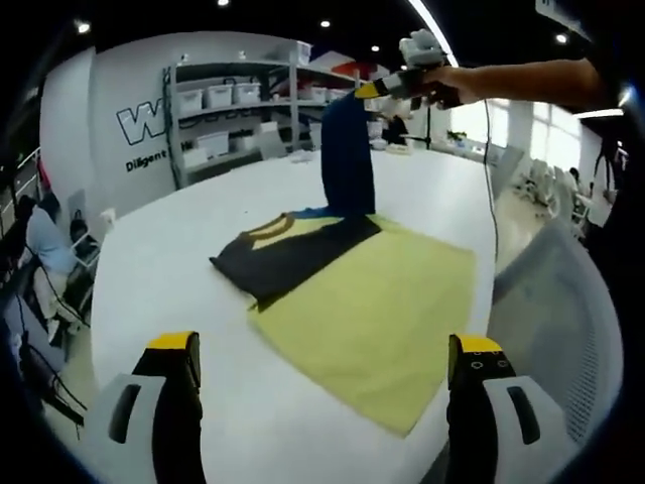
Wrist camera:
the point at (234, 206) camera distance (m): 0.60
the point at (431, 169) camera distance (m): 1.00
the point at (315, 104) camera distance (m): 2.57
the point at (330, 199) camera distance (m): 0.50
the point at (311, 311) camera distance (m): 0.27
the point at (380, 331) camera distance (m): 0.24
